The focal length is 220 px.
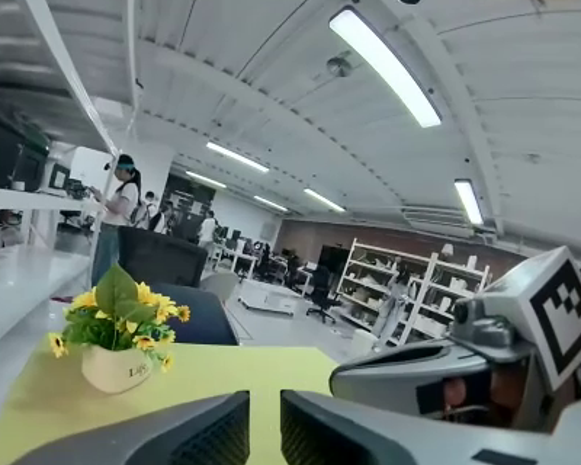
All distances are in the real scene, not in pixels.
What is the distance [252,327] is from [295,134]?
2.84m

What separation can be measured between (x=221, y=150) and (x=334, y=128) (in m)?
1.96

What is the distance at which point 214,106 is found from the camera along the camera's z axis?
3.31 meters

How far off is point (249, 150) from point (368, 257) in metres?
3.48

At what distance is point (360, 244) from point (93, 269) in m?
4.95

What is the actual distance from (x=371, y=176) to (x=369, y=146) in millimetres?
819

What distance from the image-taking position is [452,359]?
0.11 metres

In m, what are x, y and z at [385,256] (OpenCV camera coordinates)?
(2.085, 0.466, 4.718)

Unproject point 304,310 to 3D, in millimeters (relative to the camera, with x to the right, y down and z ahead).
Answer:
(316, 1631, 4483)

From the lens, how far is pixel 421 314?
12.151ft

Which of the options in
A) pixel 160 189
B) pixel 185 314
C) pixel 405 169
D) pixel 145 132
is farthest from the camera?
pixel 160 189

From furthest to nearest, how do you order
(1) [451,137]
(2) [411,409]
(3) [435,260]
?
1. (3) [435,260]
2. (1) [451,137]
3. (2) [411,409]

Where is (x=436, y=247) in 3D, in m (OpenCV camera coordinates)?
(2.968, 0.192, 4.183)

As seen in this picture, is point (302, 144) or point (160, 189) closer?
point (302, 144)

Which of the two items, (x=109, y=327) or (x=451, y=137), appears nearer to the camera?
(x=109, y=327)

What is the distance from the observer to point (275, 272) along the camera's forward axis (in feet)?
16.84

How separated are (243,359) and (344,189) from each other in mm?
4862

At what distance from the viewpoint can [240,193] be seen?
5.65 m

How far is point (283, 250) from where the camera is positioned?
5.69 metres

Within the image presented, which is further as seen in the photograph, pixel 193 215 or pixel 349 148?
pixel 193 215

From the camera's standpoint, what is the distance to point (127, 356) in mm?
248

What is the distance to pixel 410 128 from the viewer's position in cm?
254.9

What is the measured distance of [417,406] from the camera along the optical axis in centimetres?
9.9
